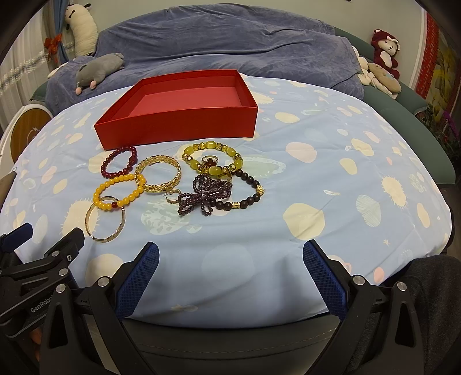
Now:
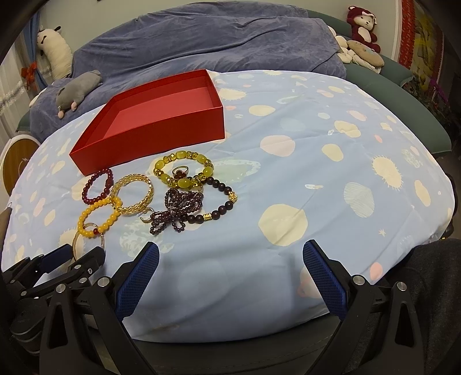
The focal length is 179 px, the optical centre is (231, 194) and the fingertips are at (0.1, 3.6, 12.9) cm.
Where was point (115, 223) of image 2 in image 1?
[137, 200]
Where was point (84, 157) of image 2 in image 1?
[108, 131]
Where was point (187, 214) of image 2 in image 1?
[215, 200]
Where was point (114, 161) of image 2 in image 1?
[139, 141]
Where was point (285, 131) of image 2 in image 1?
[308, 140]
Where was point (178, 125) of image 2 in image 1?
[208, 117]
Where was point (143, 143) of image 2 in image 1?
[171, 128]
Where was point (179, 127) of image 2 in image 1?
[209, 119]
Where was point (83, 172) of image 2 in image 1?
[104, 146]
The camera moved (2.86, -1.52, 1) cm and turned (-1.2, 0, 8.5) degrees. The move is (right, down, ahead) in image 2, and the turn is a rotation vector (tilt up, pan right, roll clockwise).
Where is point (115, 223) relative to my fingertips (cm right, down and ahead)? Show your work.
Same point in image 1: (137, 200)
Lens distortion: too large to triangulate
Estimated depth ≈ 16.7 cm
Right of the camera ≈ -12.8 cm
Down from the camera ≈ 3.3 cm
From the fingertips = (right, down, depth) - fingertips = (-12.8, 3.3, 16.7) - (0.1, 3.6, 12.9) = (-12.9, -0.3, 3.8) cm
Between the fingers? no
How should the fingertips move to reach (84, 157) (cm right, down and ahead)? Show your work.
Same point in image 1: (108, 131)
Lens distortion: too large to triangulate
Estimated depth ≈ 19.5 cm
Right of the camera ≈ -21.8 cm
Down from the camera ≈ -5.5 cm
From the fingertips = (right, down, depth) - fingertips = (-21.8, -5.5, 19.5) - (0.1, 3.6, 12.9) = (-21.9, -9.1, 6.6) cm
Between the fingers? no
